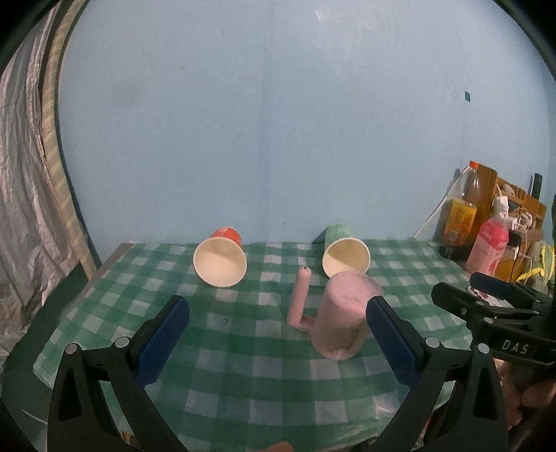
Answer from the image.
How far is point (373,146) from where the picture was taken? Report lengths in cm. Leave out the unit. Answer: 40.0
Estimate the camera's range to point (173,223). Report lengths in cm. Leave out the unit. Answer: 44.2
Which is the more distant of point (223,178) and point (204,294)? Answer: point (223,178)
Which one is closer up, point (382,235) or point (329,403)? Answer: point (329,403)
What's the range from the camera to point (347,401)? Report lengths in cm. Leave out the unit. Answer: 17.4
